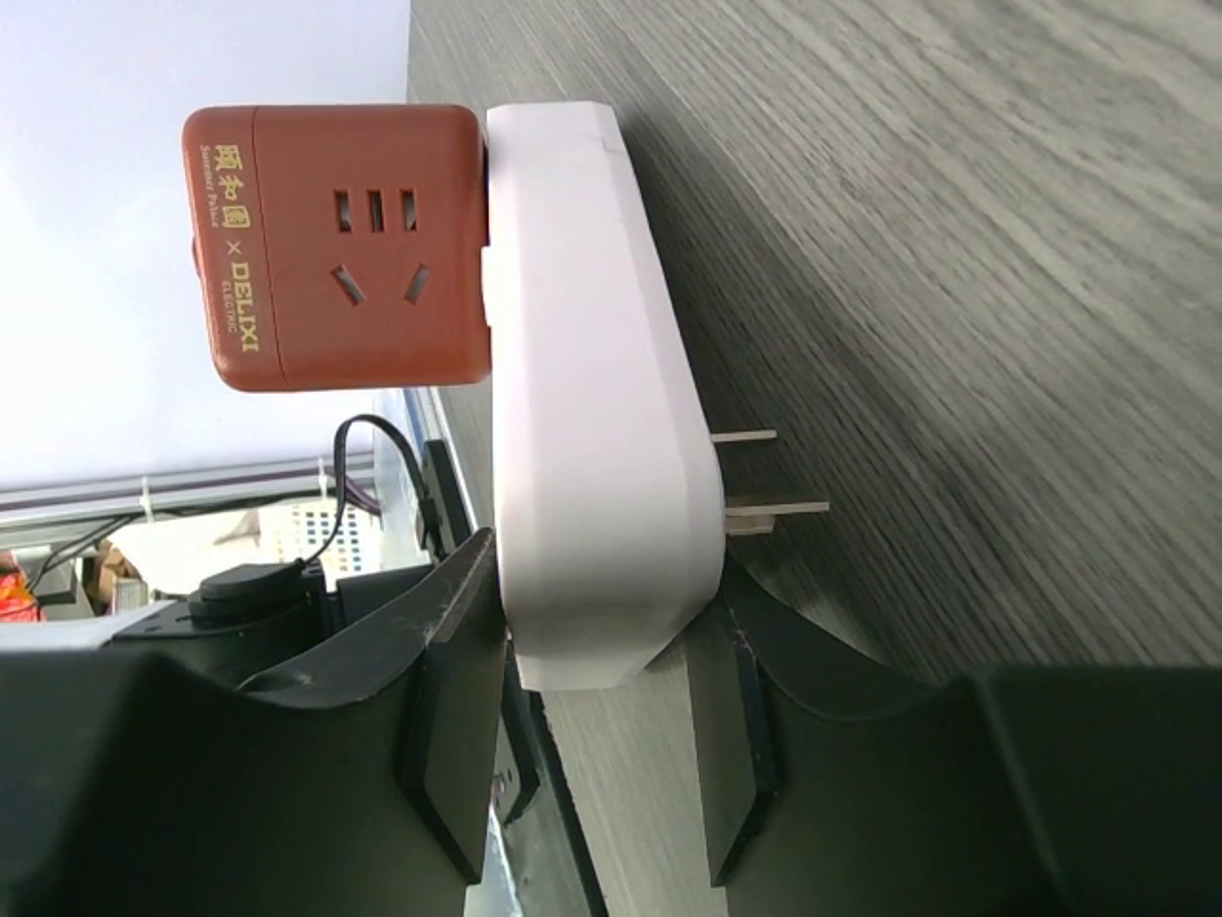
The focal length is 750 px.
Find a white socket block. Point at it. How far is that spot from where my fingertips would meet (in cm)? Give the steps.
Where the fingertips would meet: at (599, 548), depth ≈ 14.9 cm
White socket block: at (604, 459), depth ≈ 10.5 cm
Forward = object depth - fingertip depth = 10.5 - 14.9 = -4.4 cm
Right of the fingertips ≈ 0.1 cm
Down from the fingertips ≈ -1.8 cm
Total distance = √(forward² + right² + down²) = √((-4.4)² + 0.1² + (-1.8)²) = 4.8 cm
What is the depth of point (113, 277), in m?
0.504
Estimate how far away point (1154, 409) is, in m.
0.081
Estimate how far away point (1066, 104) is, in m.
0.085
